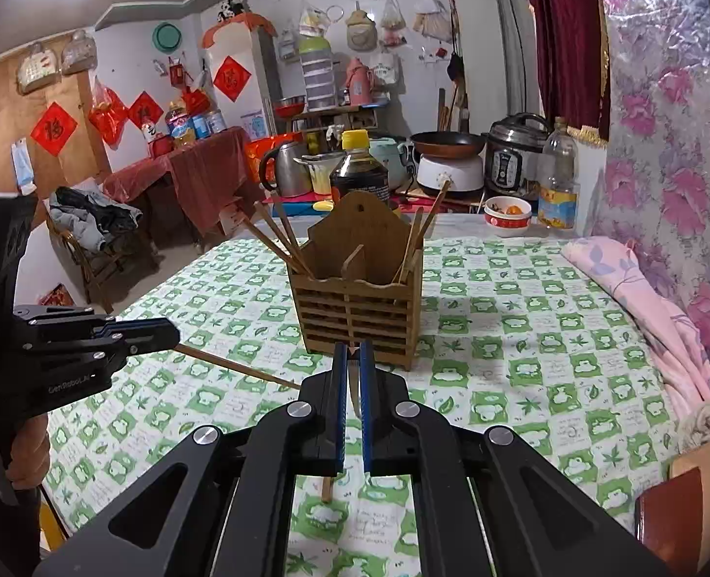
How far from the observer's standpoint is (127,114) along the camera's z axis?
5.579 ft

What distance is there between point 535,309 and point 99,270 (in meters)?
2.324

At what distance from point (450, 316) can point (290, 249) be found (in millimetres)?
248

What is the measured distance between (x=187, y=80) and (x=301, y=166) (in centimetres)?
243.4

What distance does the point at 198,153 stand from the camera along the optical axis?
1585 millimetres

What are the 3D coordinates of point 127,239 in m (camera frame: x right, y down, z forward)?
(-1.539, -0.308, 1.580)

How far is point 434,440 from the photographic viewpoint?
65mm

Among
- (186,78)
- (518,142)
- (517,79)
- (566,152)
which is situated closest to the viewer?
(566,152)

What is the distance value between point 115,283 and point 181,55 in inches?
92.07

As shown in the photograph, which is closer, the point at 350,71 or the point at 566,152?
the point at 566,152

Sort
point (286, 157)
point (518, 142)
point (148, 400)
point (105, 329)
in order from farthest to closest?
point (286, 157), point (518, 142), point (148, 400), point (105, 329)

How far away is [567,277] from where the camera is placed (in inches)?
17.94

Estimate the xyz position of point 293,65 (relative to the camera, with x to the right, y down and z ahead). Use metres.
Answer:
(-0.541, -1.922, 2.038)

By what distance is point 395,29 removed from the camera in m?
1.663

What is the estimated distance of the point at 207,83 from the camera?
7.233 ft

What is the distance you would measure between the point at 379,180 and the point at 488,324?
0.805ft

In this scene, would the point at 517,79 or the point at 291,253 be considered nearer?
the point at 291,253

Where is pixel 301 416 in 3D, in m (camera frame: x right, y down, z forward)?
(-0.014, 0.035, 0.076)

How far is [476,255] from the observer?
566 mm

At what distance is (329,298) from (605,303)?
1.468 feet

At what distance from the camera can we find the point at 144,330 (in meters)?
0.157

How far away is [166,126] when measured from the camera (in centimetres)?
144.4
